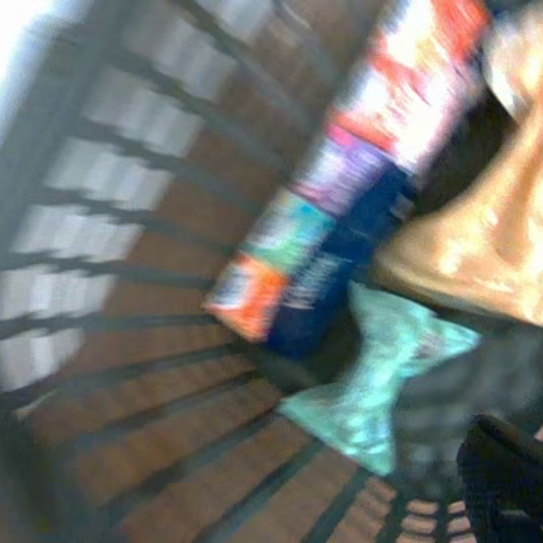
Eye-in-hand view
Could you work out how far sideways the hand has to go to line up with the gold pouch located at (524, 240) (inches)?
Roughly 7.1 inches right for the gold pouch located at (524, 240).
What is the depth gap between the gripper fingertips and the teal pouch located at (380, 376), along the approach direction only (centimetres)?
It's 21.2 centimetres.
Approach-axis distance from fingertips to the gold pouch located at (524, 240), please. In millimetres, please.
I'd say 201 millimetres.
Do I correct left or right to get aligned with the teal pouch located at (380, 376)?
Hmm, right.
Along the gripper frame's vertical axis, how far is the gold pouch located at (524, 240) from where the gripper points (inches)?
The up/down move of the end effector in its own frame that lines it up with the gold pouch located at (524, 240) is 1.5 inches down.
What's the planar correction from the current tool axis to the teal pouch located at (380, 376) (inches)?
The sideways and vertical offset from the gripper's axis to the teal pouch located at (380, 376) is 4.4 inches right and 5.9 inches down.
